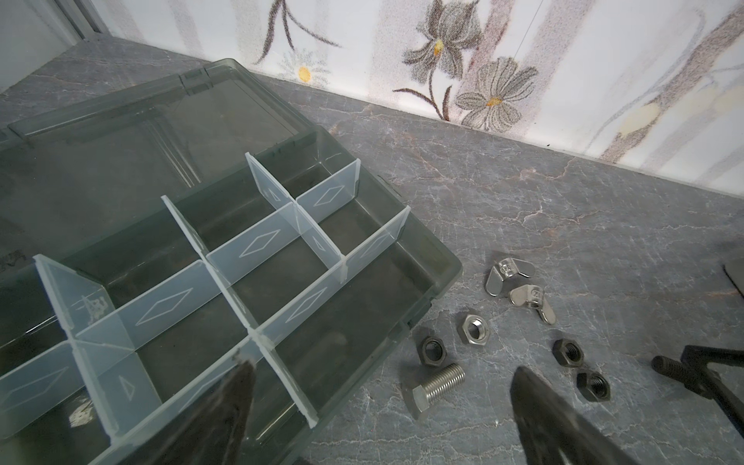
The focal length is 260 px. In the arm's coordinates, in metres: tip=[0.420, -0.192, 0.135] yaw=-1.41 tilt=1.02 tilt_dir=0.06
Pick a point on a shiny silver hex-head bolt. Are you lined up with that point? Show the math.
Shiny silver hex-head bolt: at (419, 398)
Spot straight below the gripper: (356, 387)
Error right in the image ≈ 0.048 m
Error up in the image ≈ -0.006 m
Image right, in the arm's axes = (cos(yaw), sin(yaw)) = (cos(-1.41), sin(-1.41)) = (0.160, -0.987)
Image up, in the arm's axes = (-sin(yaw), cos(yaw)) = (0.987, 0.160)
Move = error right × image right + error up × image up = 0.048 × (0.160, -0.987) + (-0.006) × (0.987, 0.160) = (0.002, -0.048) m
Goal = tip + move = (0.420, -0.192) + (0.002, -0.048) = (0.422, -0.240) m
Length of the move = √(0.002² + (-0.048)²) = 0.048 m
Lined up (within 0.02 m)? 0.048 ≥ 0.02, so no
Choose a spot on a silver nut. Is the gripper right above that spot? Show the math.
Silver nut: at (474, 330)
Spot straight below the gripper: (356, 387)
Error right in the image ≈ 0.108 m
Error up in the image ≈ 0.043 m
Image right, in the arm's axes = (cos(yaw), sin(yaw)) = (cos(-1.41), sin(-1.41)) = (0.160, -0.987)
Image up, in the arm's axes = (-sin(yaw), cos(yaw)) = (0.987, 0.160)
Move = error right × image right + error up × image up = 0.108 × (0.160, -0.987) + 0.043 × (0.987, 0.160) = (0.060, -0.100) m
Goal = tip + move = (0.420, -0.192) + (0.060, -0.100) = (0.480, -0.292) m
Length of the move = √(0.060² + (-0.100)²) = 0.117 m
Lined up (within 0.02 m)? 0.117 ≥ 0.02, so no
